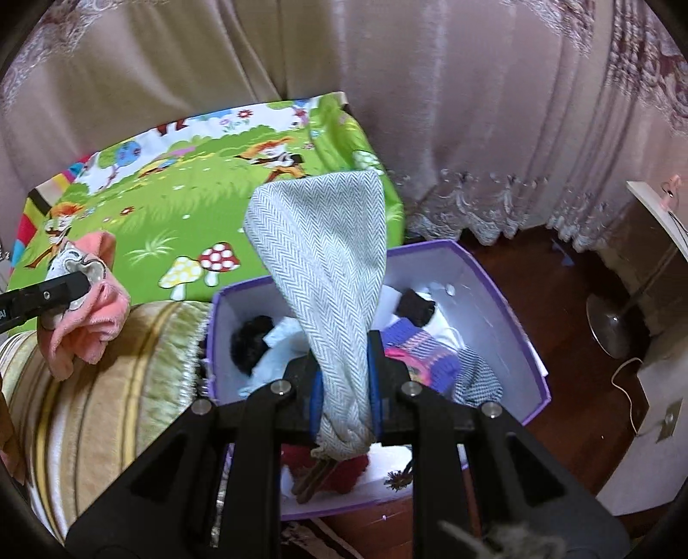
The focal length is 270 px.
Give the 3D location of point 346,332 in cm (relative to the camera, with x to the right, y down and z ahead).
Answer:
(0.0, 2.4, 9.7)

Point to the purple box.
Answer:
(508, 301)

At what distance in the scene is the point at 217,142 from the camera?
581mm

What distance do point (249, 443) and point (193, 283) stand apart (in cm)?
28.1

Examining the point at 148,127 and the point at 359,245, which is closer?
the point at 359,245

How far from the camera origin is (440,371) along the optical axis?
0.270 m

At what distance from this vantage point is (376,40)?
0.481 metres

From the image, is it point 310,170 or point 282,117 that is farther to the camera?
point 282,117

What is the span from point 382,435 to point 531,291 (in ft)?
4.467

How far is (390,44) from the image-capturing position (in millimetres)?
487

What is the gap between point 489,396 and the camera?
255 mm

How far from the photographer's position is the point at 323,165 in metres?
0.467

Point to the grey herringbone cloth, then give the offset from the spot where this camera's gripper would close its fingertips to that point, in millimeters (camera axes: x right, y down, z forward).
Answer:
(322, 267), offset (-11, -37, -20)

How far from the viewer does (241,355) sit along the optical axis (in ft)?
0.904

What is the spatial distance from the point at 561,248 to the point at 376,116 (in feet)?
4.934

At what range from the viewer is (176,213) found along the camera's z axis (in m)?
0.374

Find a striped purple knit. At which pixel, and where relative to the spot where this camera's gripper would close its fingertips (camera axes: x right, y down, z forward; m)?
(424, 344), offset (0.098, 0.062, 0.191)

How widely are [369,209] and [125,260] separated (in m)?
0.394

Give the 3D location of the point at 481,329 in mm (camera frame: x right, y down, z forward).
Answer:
(175, 81, 308)

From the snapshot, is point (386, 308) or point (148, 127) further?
point (148, 127)
